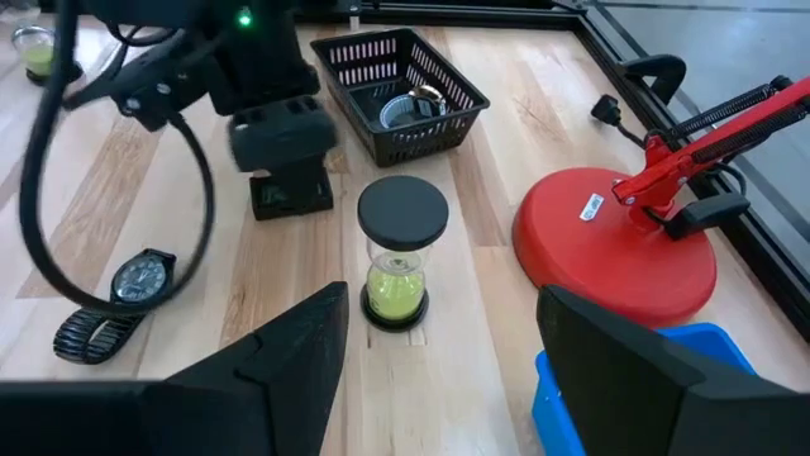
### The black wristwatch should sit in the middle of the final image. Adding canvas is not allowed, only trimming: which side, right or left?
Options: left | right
right

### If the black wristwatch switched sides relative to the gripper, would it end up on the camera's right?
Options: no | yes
yes

